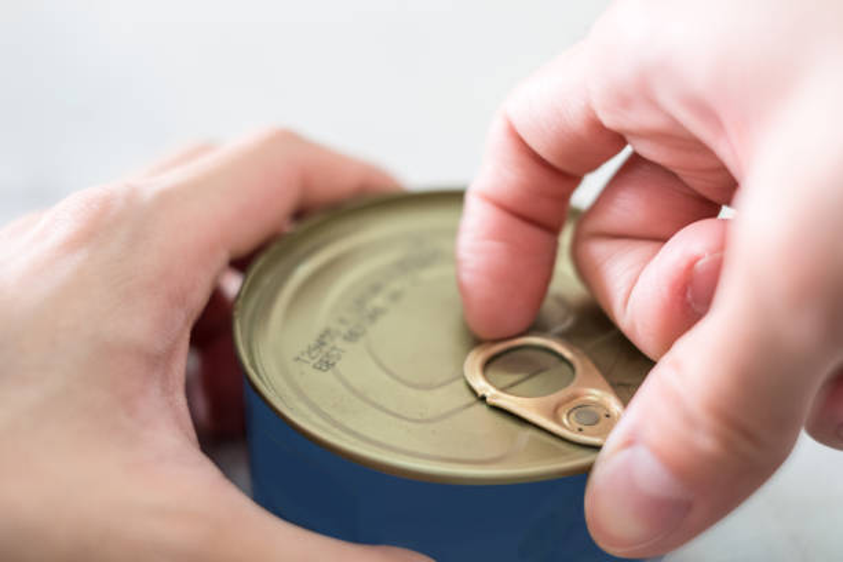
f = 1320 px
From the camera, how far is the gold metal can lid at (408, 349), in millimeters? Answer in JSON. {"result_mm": 232}
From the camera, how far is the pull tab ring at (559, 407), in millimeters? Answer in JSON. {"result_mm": 215}
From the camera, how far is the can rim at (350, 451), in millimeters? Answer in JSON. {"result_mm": 200}
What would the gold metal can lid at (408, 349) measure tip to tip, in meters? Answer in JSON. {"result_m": 0.070}
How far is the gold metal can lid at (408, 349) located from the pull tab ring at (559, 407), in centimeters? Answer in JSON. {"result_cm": 3.1}
